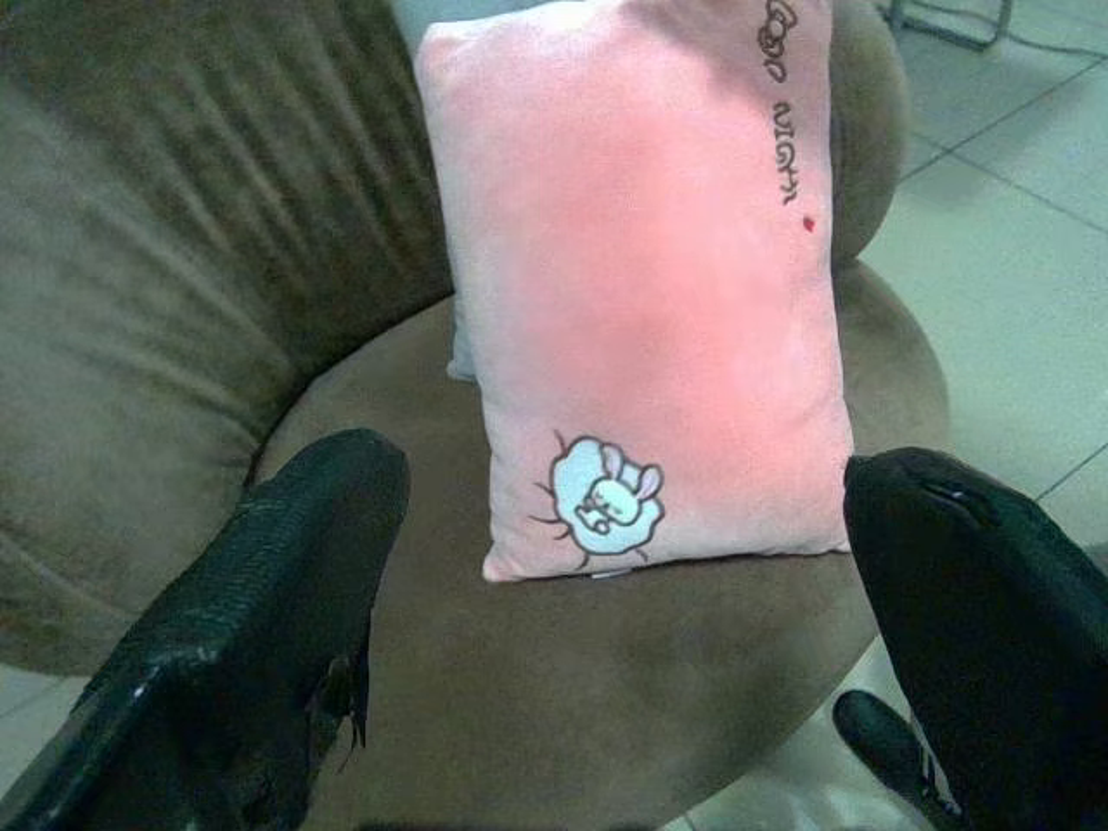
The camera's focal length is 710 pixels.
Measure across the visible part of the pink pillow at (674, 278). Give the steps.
Real span ~ 24.3 cm
Edge pixels: (459, 297), (828, 265)
Span in the image = sqrt((828 - 459)**2 + (297 - 265)**2) = 370 px
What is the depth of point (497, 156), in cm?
42.7
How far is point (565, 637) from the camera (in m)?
0.50
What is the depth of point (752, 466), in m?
0.47
